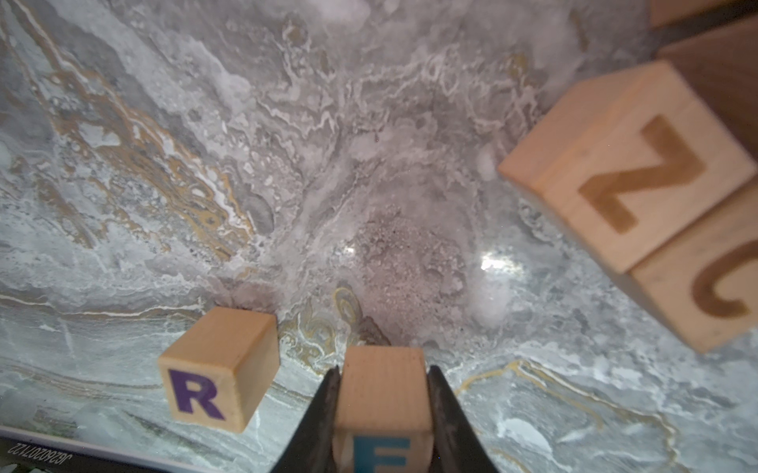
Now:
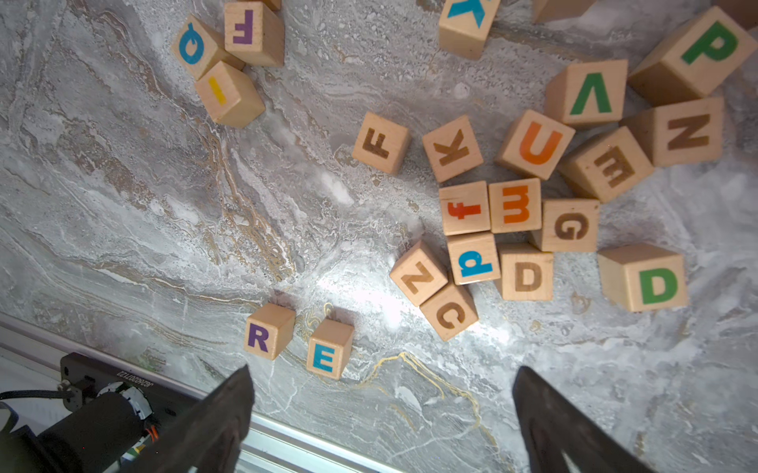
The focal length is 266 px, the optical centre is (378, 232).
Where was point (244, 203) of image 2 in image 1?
[92, 87]
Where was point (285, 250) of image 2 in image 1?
[220, 188]
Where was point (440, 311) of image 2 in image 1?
[709, 273]
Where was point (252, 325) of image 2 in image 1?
[176, 374]
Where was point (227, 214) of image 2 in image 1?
[64, 126]
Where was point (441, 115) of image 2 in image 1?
out of view
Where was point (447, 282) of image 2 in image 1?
[752, 173]
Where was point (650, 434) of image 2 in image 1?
out of view
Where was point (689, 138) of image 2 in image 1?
out of view
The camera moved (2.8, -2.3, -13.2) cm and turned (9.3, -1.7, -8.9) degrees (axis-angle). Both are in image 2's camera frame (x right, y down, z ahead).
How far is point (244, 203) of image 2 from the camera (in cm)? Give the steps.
Same point in image 1: (92, 87)
Lens distortion: small, but non-square pixels can throw off triangulation
Depth ≈ 23.5 cm
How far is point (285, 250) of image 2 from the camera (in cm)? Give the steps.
Same point in image 1: (220, 188)
Lens distortion: small
Without the rotation = (220, 188) rotated by (-9.3, 1.7, 8.9) degrees = (239, 209)
Disparity in x = 239 − 285 = -46 px
Pixels from centre = 239 − 378 = -139 px
Depth = (focal length × move right − pixels from centre × move ahead) ÷ disparity = (266 × 2.8 − (-139) × (-13.2)) ÷ (-46) = (744.8 − 1834.8) ÷ (-46) = -1090 ÷ (-46) = 23.7 cm
